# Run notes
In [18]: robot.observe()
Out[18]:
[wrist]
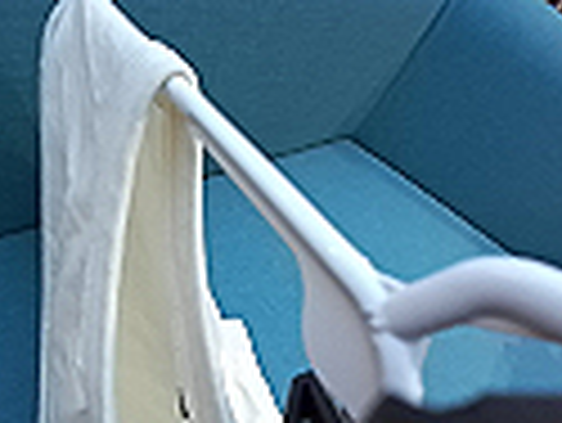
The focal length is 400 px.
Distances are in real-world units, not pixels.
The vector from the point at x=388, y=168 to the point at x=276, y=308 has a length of 0.45 meters.
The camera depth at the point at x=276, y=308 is 0.49 meters.
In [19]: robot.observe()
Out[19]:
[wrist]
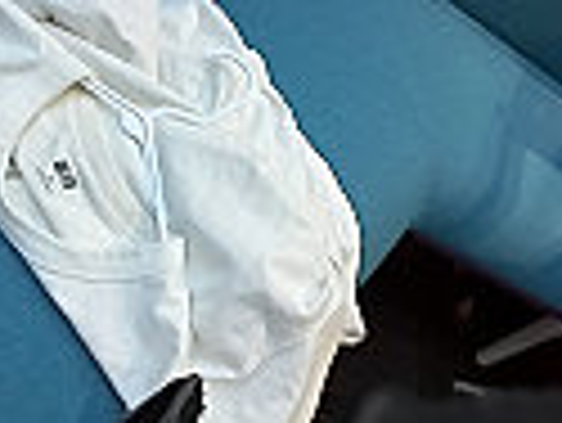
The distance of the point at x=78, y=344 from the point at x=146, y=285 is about 0.05 meters.
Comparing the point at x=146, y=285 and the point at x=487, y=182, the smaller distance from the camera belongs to the point at x=146, y=285.
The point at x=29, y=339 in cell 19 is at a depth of 0.21 meters.
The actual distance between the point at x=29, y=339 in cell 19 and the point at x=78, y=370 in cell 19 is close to 0.03 meters.
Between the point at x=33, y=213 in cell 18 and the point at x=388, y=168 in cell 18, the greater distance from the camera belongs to the point at x=388, y=168 in cell 18.
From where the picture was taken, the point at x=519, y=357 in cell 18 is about 0.65 meters away.
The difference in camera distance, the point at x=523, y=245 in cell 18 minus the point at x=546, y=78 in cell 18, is 0.16 meters.
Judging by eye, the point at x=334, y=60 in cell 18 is 0.58 meters from the camera.
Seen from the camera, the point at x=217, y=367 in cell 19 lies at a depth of 0.24 meters.
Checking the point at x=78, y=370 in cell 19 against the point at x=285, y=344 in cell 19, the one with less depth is the point at x=78, y=370 in cell 19.
